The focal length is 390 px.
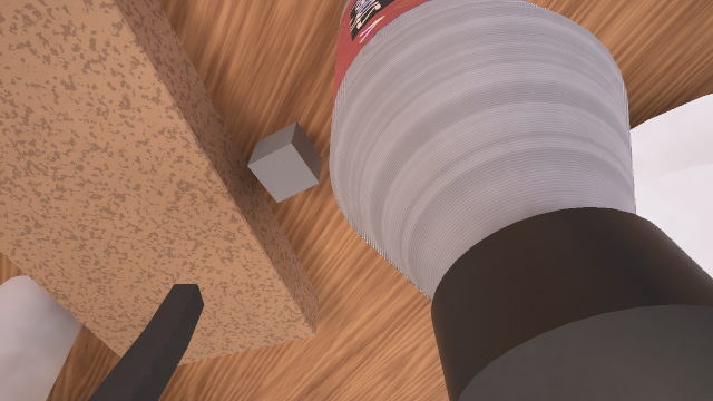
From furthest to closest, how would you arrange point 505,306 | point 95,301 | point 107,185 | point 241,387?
point 241,387, point 95,301, point 107,185, point 505,306

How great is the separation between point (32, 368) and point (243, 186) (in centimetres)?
15.6

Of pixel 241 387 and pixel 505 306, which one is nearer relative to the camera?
pixel 505 306

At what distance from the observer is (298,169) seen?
17.7 centimetres

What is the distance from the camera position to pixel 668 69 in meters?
0.178

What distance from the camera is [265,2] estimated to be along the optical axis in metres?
0.158

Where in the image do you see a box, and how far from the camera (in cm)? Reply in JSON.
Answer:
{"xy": [135, 182], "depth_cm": 16.8}

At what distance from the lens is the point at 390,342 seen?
292 millimetres

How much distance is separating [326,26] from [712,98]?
0.541ft

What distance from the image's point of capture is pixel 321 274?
249 mm

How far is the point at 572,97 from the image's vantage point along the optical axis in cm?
5.4

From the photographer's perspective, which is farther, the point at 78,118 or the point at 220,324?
the point at 220,324

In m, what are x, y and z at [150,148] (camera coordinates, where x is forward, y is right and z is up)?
(0.159, -0.084, 0.021)

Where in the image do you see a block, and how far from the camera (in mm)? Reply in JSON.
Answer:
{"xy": [286, 163], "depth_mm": 174}

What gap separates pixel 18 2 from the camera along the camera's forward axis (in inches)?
5.02

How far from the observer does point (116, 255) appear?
19.2cm

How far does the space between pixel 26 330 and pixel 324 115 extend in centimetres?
20.5

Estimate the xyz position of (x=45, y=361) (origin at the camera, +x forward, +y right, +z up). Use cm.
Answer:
(21.8, -17.5, -9.0)

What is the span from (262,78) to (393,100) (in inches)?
5.15

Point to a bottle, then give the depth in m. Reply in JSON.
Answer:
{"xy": [496, 155], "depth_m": 0.049}
